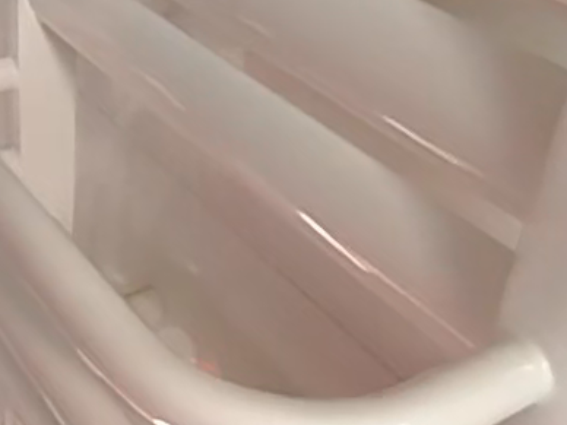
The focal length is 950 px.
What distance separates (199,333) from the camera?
634 mm

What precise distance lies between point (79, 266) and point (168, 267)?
1.162 ft

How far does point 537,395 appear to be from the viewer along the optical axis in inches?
11.57

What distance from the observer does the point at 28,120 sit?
23.27 inches

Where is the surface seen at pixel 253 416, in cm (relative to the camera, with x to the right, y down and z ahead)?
(-0.9, 5.9, 27.6)

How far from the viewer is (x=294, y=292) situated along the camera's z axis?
525 millimetres

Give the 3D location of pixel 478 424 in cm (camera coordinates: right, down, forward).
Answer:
(5.5, 6.1, 28.8)

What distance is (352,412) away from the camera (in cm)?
28.3

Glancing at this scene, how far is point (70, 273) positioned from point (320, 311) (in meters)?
0.237

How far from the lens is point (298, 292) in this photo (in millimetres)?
522

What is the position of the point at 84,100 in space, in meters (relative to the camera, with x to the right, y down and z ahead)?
(-0.141, -0.080, 0.657)

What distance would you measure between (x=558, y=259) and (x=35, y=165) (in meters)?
0.403

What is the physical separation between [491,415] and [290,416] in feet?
0.192

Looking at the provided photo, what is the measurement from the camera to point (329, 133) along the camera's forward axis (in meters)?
0.382

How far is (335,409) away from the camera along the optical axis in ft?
0.926

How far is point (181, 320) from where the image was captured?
0.645m
